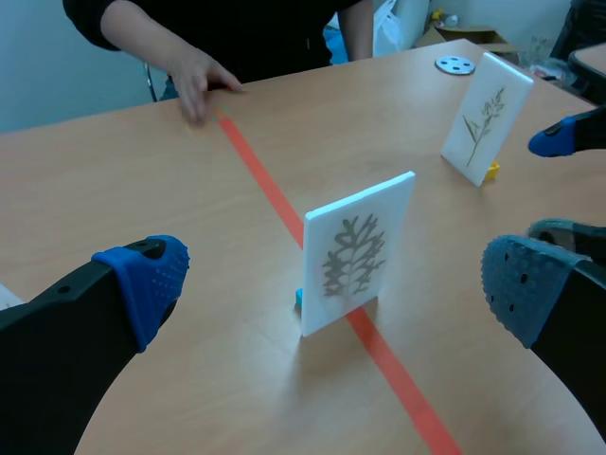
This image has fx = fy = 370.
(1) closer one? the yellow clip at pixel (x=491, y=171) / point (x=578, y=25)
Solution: The yellow clip at pixel (x=491, y=171), I think.
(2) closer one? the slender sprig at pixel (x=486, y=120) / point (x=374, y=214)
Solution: Point (x=374, y=214), I think.
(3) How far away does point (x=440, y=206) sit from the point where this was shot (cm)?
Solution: 45.9 cm.
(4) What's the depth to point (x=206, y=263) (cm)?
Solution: Depth: 39.0 cm.
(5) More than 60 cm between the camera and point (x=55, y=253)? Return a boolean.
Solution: false
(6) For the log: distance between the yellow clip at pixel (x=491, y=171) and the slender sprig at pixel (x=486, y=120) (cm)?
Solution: ~7.4 cm
